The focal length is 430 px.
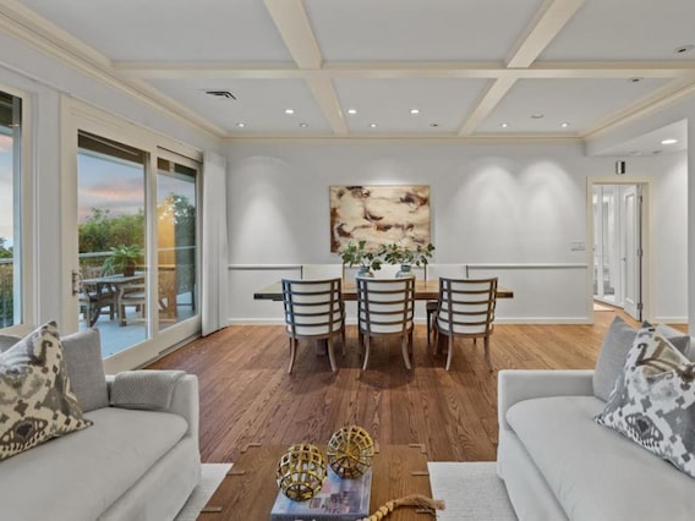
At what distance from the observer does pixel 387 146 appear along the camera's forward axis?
627cm

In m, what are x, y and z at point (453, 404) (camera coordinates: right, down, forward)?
(0.83, 1.12, 3.35)

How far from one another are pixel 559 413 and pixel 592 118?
183 inches

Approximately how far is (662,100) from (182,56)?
471 cm

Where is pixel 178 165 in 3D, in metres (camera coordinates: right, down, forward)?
(-2.07, -1.16, 5.27)

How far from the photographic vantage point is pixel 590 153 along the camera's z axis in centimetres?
609

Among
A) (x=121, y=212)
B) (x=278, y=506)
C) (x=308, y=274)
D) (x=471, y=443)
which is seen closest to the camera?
(x=278, y=506)

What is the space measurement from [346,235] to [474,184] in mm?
1999

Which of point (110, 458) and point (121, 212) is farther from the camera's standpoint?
point (121, 212)

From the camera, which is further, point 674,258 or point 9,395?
point 674,258

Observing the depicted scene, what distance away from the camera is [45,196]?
10.2 feet

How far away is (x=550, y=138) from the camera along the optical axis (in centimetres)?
617

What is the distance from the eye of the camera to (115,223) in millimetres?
4052

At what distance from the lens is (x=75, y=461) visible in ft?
5.08

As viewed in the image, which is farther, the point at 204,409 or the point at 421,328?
the point at 421,328

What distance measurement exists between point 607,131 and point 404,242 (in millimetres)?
3012

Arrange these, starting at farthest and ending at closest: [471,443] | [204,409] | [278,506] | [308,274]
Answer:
[308,274]
[204,409]
[471,443]
[278,506]

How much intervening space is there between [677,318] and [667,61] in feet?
13.8

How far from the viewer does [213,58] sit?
3550 mm

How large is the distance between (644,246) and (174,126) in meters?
6.59

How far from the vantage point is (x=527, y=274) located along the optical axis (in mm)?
6277

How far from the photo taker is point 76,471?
150 cm

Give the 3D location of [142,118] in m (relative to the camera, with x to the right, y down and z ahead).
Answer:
(-2.03, -1.41, 4.27)
